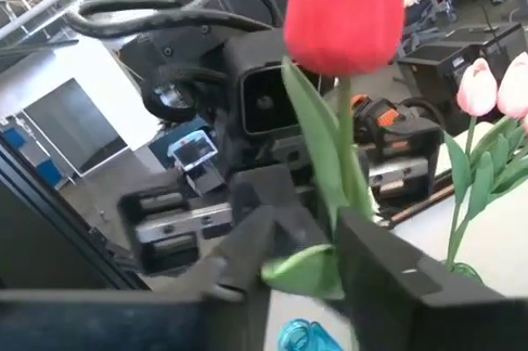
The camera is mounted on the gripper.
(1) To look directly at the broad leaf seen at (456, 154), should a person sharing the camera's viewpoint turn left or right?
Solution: right
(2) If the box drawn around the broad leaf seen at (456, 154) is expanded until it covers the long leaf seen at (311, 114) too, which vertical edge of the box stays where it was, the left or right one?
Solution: right
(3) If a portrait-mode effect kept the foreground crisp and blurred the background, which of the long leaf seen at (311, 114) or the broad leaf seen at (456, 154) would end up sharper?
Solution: the long leaf
